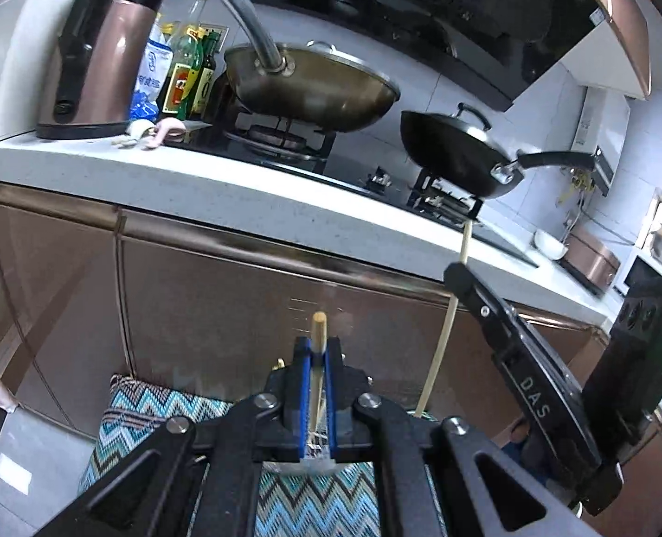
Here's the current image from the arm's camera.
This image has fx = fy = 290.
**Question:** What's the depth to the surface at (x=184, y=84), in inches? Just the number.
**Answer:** 16.9

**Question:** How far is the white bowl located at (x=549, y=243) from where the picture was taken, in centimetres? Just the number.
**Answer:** 95.6

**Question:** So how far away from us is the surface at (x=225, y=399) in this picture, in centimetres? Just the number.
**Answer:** 39.5

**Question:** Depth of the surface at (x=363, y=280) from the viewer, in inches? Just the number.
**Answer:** 12.2

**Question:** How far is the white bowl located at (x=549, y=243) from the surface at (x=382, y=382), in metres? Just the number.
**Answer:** 1.048

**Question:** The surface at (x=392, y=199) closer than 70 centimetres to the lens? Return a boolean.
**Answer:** true

